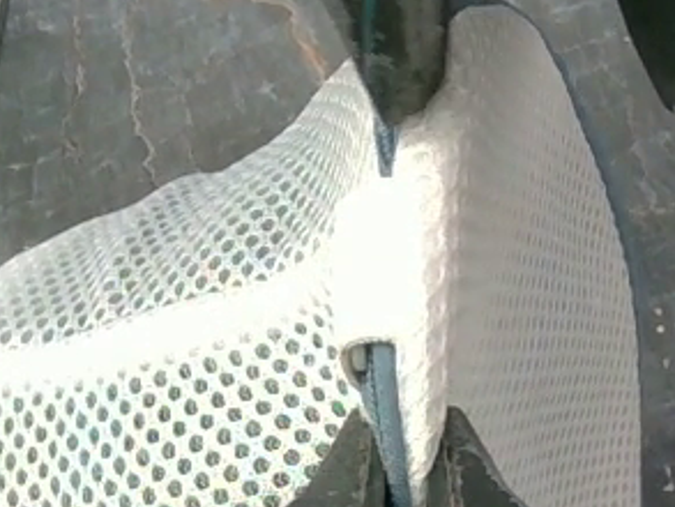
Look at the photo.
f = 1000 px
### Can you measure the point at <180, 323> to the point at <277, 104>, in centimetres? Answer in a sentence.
The actual distance between the point at <180, 323> and the point at <277, 104> is close to 30.1 cm.

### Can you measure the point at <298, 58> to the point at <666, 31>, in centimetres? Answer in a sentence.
The actual distance between the point at <298, 58> and the point at <666, 31> is close to 32.5 cm.

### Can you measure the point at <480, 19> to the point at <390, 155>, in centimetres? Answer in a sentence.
The actual distance between the point at <480, 19> and the point at <390, 155> is close to 3.4 cm.

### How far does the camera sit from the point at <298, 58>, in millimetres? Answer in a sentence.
Looking through the camera, the point at <298, 58> is about 461 mm away.

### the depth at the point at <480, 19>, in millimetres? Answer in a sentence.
The distance between the lens and the point at <480, 19> is 155 mm.

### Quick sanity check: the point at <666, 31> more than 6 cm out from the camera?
Yes

